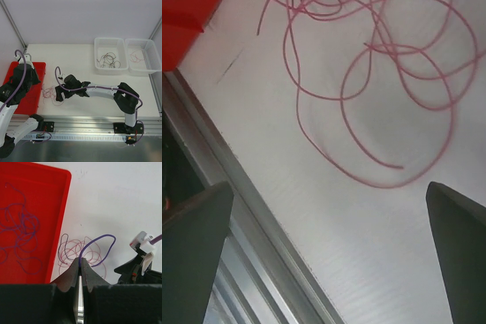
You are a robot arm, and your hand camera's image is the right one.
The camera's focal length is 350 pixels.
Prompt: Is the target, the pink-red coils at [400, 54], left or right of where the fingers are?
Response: Right.

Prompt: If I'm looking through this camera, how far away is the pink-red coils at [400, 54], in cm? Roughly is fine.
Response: 20 cm.

